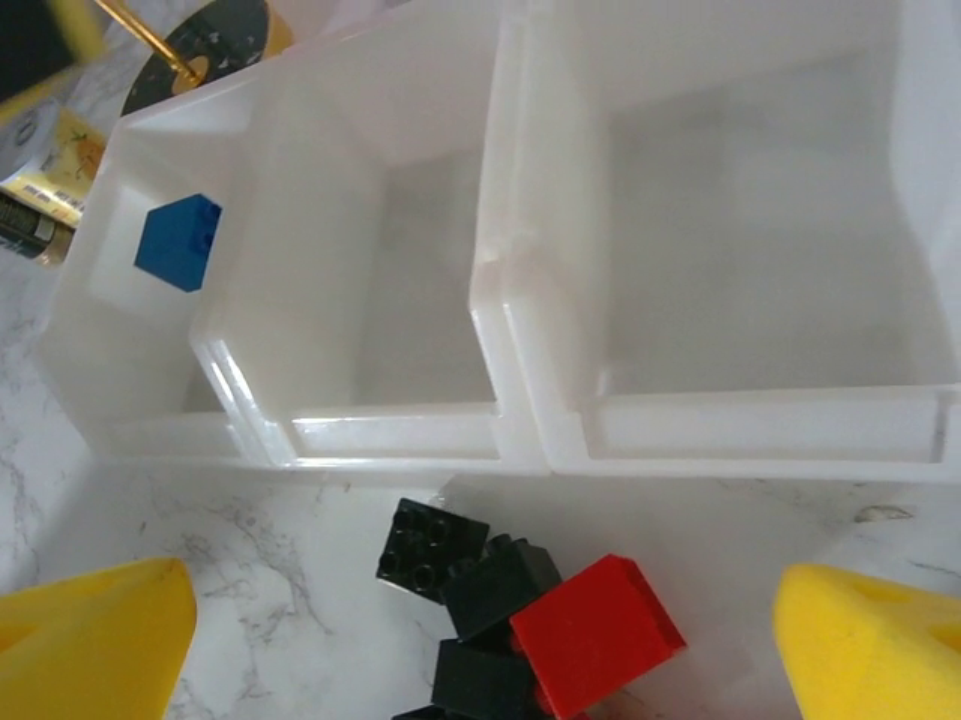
Prompt: What forward advance puts the fingertips level with the tray at [511, 435] in millimetres? Number only.
Response: 97

Prompt: how far left or right do the fingers have to go to be in line with the tray at [511, 435]
Use millimetres. Number only. Count right as positive.
Response: 9

Prompt: Could you work out the full three-part move from my fingertips to the red brick at [599, 635] in millimetres? Number only. Positive means right and down and forward.
Response: (33, 70, 53)

